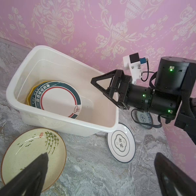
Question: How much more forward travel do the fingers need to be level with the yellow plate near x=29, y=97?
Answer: 301 mm in the pointing direction.

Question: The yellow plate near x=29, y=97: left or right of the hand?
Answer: I'd say left.

